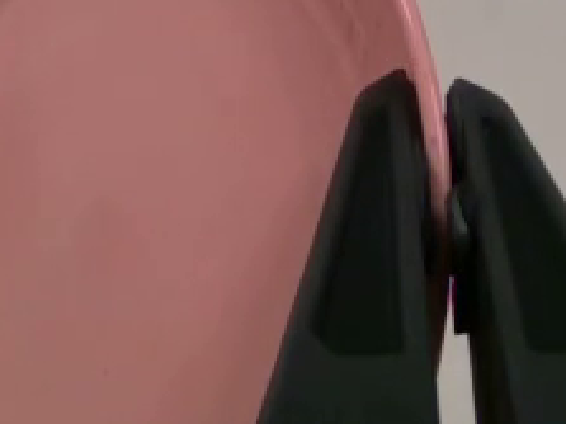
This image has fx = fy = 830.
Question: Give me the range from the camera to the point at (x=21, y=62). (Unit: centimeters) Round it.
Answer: About 18 cm.

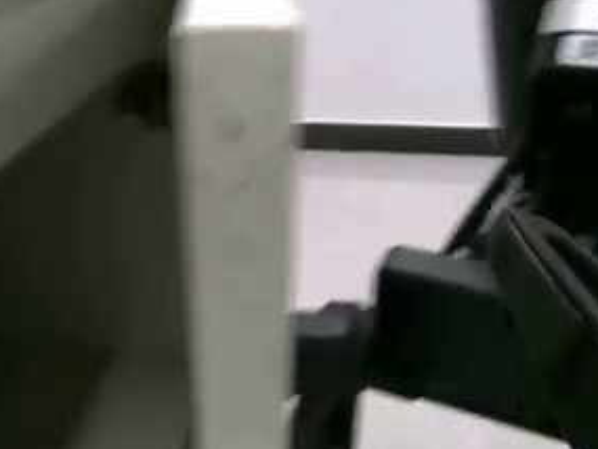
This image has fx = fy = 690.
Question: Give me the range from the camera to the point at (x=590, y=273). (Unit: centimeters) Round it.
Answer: About 12 cm.

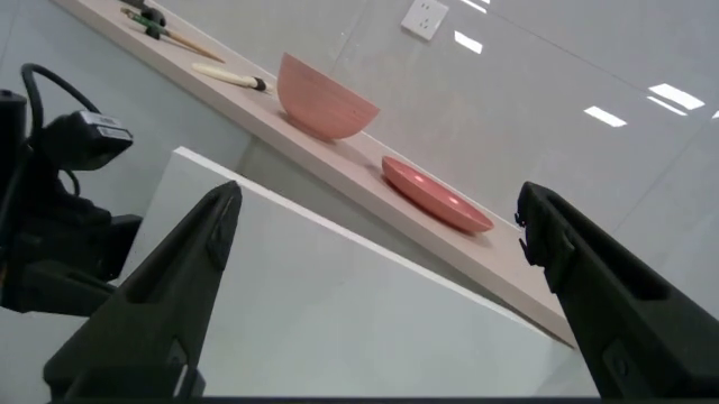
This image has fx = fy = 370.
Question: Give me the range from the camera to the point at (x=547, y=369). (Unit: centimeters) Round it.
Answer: About 32 cm.

